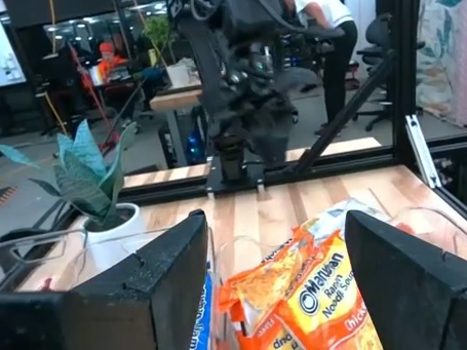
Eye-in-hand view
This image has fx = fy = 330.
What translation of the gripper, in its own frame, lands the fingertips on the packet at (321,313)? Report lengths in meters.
right by 0.062; down by 0.184; forward by 0.155
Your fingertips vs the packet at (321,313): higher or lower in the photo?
Higher.
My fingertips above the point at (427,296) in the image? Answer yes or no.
Yes.
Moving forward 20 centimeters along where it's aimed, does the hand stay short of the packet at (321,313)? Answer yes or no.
No.
